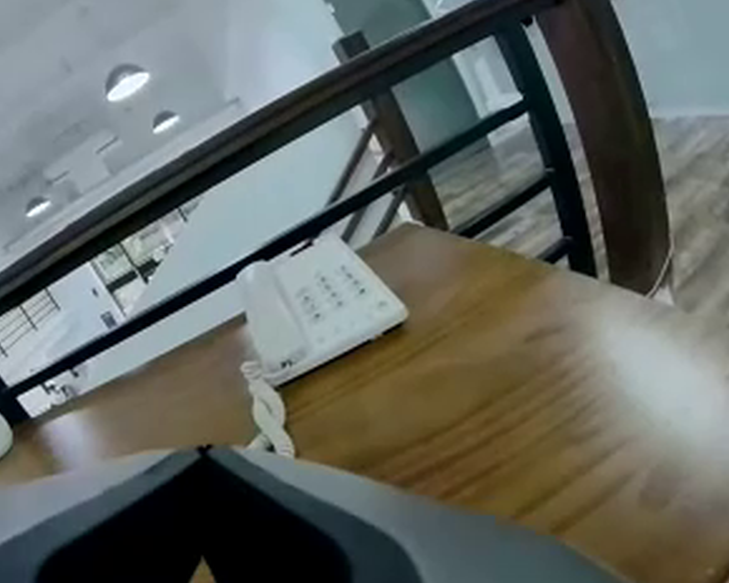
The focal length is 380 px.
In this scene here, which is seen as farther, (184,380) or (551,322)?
(184,380)

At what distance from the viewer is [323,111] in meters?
0.847

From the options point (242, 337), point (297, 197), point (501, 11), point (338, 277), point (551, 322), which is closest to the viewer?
point (551, 322)

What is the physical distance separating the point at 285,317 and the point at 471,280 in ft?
0.890

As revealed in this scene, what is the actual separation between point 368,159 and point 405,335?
2078mm

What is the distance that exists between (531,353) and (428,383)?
0.109 meters

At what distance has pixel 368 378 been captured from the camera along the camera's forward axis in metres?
0.470

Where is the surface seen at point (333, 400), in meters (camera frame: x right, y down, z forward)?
(-0.033, 0.130, 0.454)

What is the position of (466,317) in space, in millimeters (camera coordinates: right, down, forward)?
(128, 33, 504)

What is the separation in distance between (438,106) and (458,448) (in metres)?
4.071

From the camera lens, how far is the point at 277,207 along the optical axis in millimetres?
2321

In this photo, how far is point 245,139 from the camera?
31.02 inches

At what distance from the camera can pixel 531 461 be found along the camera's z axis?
11.81 inches

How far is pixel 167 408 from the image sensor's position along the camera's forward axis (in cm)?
56.2

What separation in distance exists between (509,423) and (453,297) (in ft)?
0.785

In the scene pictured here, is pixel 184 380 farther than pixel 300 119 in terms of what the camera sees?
No

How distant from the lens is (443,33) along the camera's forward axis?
88.8 cm

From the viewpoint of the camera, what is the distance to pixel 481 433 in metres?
0.343

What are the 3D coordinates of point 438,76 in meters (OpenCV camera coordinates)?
(0.876, -2.144, 3.760)

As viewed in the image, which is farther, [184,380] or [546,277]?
[184,380]

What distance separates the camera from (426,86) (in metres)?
3.731

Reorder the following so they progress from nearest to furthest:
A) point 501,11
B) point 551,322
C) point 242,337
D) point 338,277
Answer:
1. point 551,322
2. point 338,277
3. point 242,337
4. point 501,11

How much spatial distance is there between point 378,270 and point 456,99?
149.62 inches
